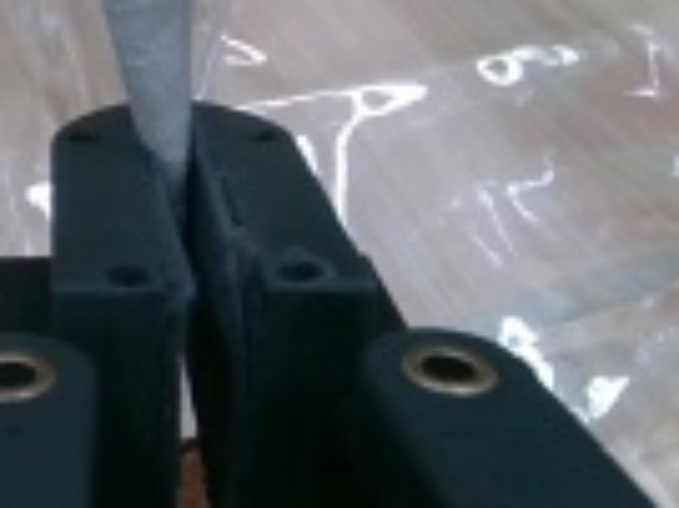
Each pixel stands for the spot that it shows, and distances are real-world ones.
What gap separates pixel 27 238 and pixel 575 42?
15.0 centimetres

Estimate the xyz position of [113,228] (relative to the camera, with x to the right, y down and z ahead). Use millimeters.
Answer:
(-17, -2, 82)

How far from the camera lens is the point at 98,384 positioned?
6.8cm

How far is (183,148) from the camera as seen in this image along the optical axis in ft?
0.319

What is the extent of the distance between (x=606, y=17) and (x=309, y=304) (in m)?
0.244

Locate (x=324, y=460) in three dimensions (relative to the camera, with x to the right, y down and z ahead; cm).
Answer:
(-0.2, 1.4, 8.1)

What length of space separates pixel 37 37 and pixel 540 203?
4.98 inches

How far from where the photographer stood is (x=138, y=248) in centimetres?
8.0

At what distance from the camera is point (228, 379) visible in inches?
3.22

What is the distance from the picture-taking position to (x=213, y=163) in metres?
0.096

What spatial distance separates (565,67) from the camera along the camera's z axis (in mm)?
291

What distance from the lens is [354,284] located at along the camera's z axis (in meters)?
0.080

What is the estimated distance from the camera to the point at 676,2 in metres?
0.310

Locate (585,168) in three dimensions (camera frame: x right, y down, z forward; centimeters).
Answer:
(5.5, -2.1, 27.5)

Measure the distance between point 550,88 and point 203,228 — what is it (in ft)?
0.684

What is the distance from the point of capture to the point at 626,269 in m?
0.261

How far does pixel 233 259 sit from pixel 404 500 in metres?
0.024
